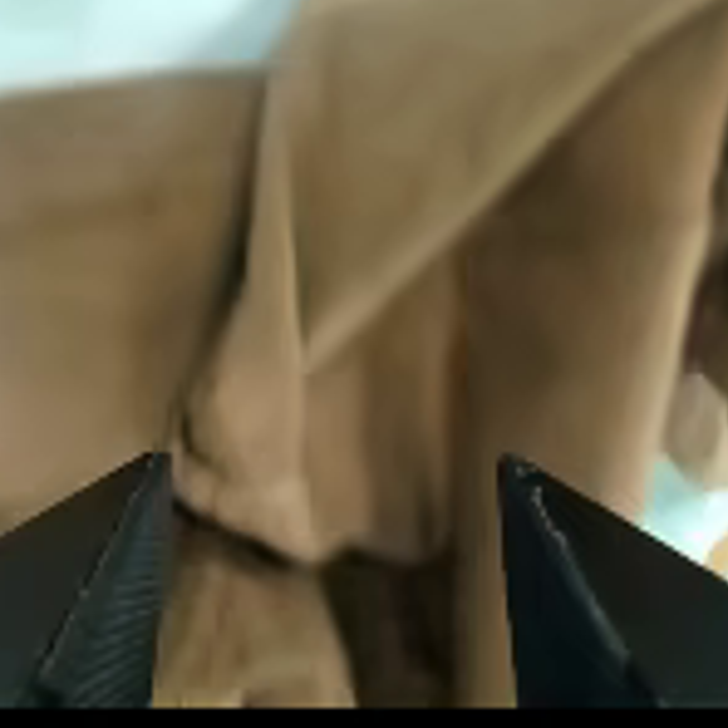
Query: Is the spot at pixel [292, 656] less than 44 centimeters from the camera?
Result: Yes.
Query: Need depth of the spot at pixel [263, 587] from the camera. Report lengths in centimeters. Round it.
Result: 28 centimeters.
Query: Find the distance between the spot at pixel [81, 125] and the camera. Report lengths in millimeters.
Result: 196 millimeters.
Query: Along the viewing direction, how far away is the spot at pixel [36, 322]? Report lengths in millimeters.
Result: 206 millimeters.
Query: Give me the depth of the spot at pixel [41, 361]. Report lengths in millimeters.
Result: 211 millimeters.
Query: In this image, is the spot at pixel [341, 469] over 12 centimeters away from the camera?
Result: Yes.
